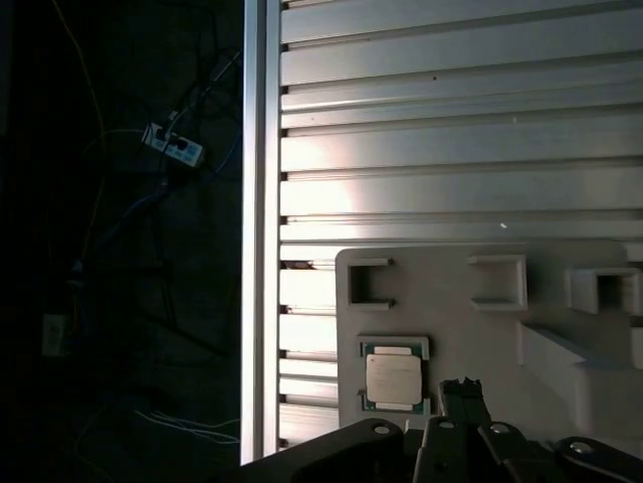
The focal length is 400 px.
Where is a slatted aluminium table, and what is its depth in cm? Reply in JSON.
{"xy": [452, 101], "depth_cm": 32.1}
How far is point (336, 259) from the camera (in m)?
0.34
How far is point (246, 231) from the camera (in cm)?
36.1
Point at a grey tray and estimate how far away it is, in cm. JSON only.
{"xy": [482, 273], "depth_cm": 30.1}
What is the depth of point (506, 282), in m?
0.29
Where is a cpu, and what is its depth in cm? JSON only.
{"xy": [392, 378], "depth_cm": 30.6}
